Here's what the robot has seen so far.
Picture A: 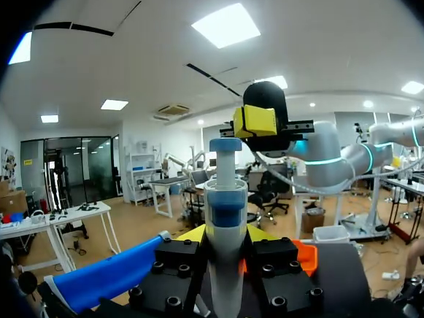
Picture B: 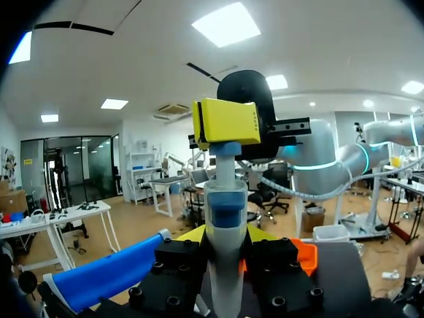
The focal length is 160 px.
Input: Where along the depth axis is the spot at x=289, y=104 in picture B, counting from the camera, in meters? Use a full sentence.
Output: From the look of it, the spot at x=289, y=104 in picture B is 3.75 m from the camera.
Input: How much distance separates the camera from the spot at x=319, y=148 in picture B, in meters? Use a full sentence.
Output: The spot at x=319, y=148 in picture B has a depth from the camera of 0.24 m.
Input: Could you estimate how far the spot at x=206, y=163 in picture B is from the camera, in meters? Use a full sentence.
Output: The distance between the lens and the spot at x=206, y=163 in picture B is 3.48 m.
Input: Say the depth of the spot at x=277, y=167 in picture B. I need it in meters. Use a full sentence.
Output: Seen from the camera, the spot at x=277, y=167 in picture B lies at a depth of 3.15 m.
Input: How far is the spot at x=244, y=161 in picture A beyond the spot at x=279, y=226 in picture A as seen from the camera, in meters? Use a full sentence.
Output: The spot at x=244, y=161 in picture A is more remote from the camera than the spot at x=279, y=226 in picture A by 3.51 m.
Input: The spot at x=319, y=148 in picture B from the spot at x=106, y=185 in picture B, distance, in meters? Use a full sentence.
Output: The vector from the spot at x=319, y=148 in picture B to the spot at x=106, y=185 in picture B has a length of 6.23 m.
